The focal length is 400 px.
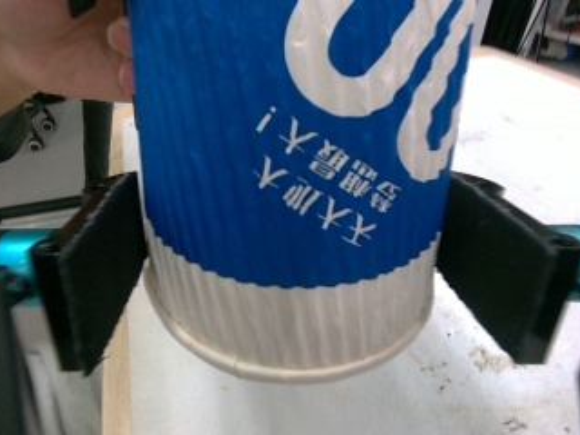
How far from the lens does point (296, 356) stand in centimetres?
8.8

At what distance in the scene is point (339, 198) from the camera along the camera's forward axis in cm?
7.8

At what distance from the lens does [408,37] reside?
0.070m

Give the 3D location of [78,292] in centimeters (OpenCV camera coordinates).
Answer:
(-4.0, 1.4, 7.1)

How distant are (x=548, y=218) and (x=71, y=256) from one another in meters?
0.311

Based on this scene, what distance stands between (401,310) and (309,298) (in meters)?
0.025

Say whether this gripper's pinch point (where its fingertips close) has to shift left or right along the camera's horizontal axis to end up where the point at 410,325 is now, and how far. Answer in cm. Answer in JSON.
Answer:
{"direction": "right", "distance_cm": 3.0}

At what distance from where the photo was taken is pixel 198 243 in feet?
0.273

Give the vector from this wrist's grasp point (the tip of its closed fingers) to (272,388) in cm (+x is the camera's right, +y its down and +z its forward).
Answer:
(-0.7, 7.7, 7.8)

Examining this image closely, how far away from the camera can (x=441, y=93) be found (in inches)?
3.12

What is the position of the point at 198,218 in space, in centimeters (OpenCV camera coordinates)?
(-1.9, 0.0, 8.1)

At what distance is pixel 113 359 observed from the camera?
0.201m

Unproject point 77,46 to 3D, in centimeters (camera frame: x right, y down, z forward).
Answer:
(-9.8, -7.9, 17.3)

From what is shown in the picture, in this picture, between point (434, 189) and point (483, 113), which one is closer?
point (434, 189)

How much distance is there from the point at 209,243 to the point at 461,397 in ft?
0.533

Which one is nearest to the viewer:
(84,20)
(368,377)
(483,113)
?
(84,20)

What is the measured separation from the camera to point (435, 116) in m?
0.081

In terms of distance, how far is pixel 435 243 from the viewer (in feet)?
0.324

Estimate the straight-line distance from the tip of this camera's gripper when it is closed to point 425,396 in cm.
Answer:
12.5

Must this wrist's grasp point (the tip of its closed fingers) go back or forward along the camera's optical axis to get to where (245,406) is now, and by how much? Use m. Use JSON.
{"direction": "forward", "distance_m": 0.070}

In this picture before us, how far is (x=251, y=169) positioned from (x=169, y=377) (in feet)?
0.521

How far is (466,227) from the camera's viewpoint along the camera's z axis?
0.320ft

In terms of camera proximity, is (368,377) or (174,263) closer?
(174,263)

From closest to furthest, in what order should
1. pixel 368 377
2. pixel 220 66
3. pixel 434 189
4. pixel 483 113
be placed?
pixel 220 66 → pixel 434 189 → pixel 368 377 → pixel 483 113

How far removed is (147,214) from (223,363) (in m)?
0.039

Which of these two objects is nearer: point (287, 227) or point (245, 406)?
point (287, 227)

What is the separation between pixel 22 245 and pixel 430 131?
0.282 feet
